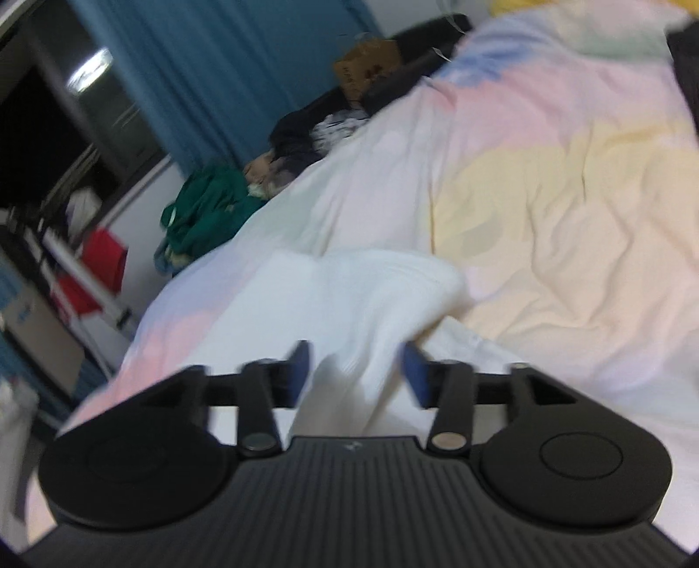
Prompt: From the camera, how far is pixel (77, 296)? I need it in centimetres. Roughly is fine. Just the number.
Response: 91

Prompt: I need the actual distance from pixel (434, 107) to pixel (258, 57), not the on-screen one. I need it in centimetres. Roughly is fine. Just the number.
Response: 130

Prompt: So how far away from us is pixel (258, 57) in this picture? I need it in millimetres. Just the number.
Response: 1316

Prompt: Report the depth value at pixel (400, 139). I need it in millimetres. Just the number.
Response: 473

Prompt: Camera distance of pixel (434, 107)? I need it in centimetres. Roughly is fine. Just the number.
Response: 50

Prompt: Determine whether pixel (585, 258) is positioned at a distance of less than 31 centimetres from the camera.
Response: yes

